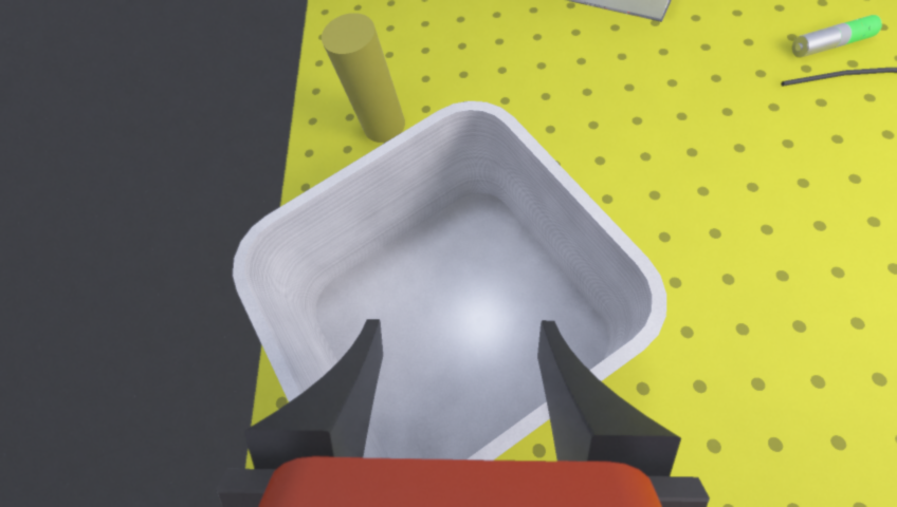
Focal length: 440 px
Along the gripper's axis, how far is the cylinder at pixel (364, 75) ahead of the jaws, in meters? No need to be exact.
around 0.15 meters
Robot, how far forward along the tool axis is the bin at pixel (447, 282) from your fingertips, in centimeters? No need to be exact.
around 11 centimeters
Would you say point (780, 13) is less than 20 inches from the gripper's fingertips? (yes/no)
yes
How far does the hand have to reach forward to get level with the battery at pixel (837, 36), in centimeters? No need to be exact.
around 20 centimeters
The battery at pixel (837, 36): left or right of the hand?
right
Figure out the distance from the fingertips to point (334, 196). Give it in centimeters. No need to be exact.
around 10 centimeters
